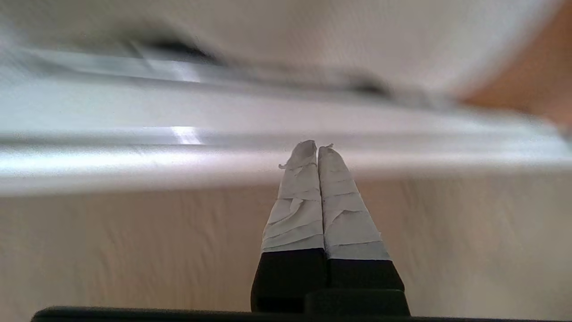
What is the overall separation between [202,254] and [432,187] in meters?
0.343

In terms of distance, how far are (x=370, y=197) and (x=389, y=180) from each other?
3.6cm

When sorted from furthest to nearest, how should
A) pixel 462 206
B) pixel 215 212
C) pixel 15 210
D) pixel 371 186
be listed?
1. pixel 462 206
2. pixel 371 186
3. pixel 215 212
4. pixel 15 210

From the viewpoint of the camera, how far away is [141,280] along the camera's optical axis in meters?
0.280

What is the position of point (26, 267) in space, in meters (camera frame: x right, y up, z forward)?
(-0.213, -0.083, 0.235)

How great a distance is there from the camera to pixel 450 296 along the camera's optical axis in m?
0.556

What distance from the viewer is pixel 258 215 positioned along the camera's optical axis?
0.320 meters

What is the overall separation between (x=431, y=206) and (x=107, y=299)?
17.32 inches

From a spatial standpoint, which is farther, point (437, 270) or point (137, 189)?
point (437, 270)

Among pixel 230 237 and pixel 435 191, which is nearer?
pixel 230 237

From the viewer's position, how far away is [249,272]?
0.334 meters

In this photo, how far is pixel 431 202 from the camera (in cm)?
44.8

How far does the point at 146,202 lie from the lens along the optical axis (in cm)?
26.3

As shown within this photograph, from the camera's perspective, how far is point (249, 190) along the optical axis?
308mm

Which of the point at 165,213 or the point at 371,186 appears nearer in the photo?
the point at 165,213

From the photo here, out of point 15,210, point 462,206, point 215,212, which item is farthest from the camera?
point 462,206

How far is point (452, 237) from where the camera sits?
1.646 ft

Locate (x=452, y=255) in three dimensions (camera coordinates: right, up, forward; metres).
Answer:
(0.297, -0.161, 0.517)

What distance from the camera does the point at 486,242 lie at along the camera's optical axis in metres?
0.561

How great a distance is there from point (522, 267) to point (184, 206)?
790 millimetres

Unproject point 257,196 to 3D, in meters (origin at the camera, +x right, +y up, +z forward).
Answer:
(-0.032, -0.033, 0.313)

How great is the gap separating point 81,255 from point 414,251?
0.443m

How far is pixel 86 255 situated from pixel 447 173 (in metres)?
0.473
